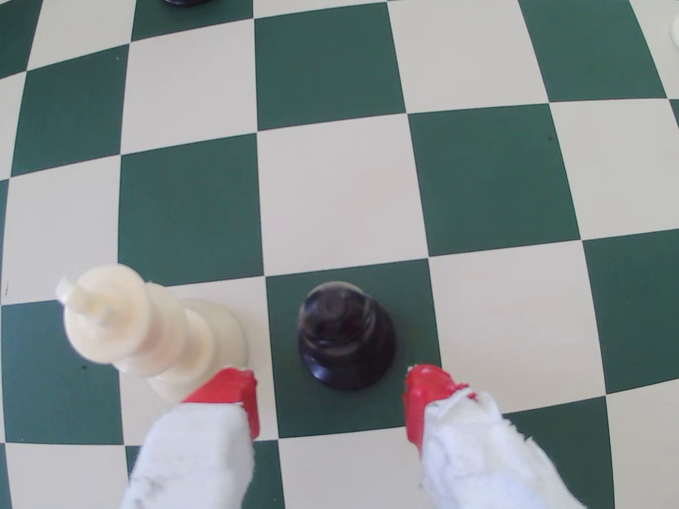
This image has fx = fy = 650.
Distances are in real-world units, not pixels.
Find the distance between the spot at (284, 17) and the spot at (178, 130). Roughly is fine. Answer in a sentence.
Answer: The straight-line distance between the spot at (284, 17) and the spot at (178, 130) is 4 cm.
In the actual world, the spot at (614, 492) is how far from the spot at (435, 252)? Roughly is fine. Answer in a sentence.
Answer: As the crow flies, the spot at (614, 492) to the spot at (435, 252) is 7 cm.
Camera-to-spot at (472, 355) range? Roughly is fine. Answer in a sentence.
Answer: Seen from the camera, the spot at (472, 355) lies at a depth of 14 cm.
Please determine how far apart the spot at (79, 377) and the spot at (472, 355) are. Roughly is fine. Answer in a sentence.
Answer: The 3D distance between the spot at (79, 377) and the spot at (472, 355) comes to 9 cm.
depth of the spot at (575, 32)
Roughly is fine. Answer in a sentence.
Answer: Measured from the camera, the spot at (575, 32) is 16 cm away.
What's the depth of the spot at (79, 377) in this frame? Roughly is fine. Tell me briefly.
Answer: The depth of the spot at (79, 377) is 14 cm.
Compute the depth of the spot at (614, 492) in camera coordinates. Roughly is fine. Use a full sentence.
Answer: The distance from the camera to the spot at (614, 492) comes out to 13 cm.
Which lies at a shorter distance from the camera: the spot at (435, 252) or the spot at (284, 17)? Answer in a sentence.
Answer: Of the spot at (435, 252) and the spot at (284, 17), the shallower in depth is the spot at (435, 252).
